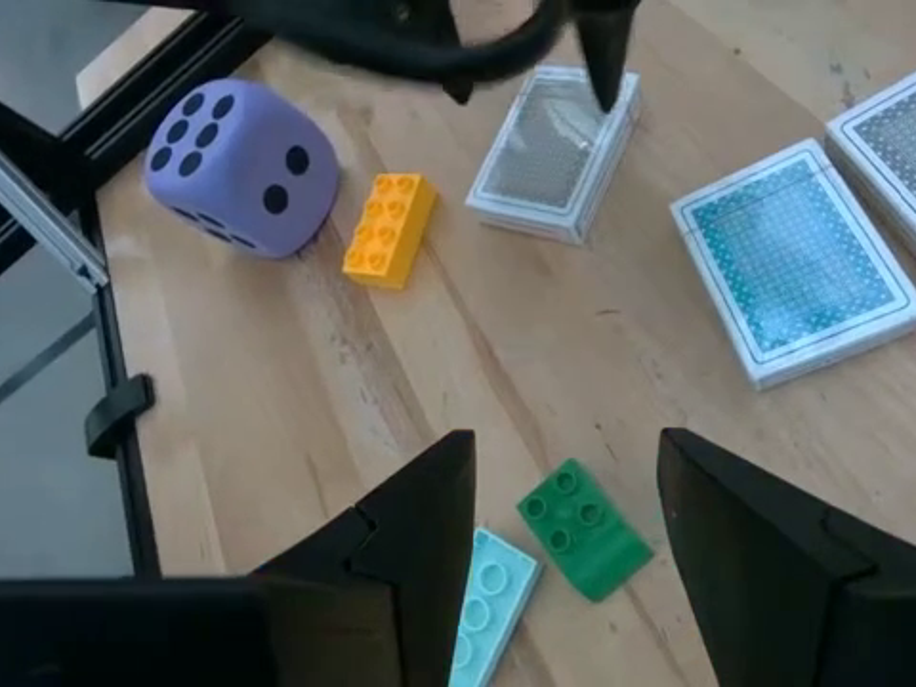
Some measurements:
Prompt: If the teal card at column 800, row 258 moves right, does it get farther from the gripper? True or false?
Response: True.

Prompt: To place the pale teal brick at column 495, row 592 at the teal card at column 800, row 258, which direction across the image would it travel, left or right?
Response: right

Prompt: Hey, in this wrist-cam shot, is the pale teal brick at column 495, row 592 down or up from the teal card at column 800, row 258?
Response: down

Prompt: Horizontally, relative to the teal card at column 800, row 258, is the green brick at column 584, row 525 left or right in the picture?
Response: left

Prompt: quick one: in the image, would the teal card at column 800, row 258 go down or up to get to the green brick at column 584, row 525?
Response: down

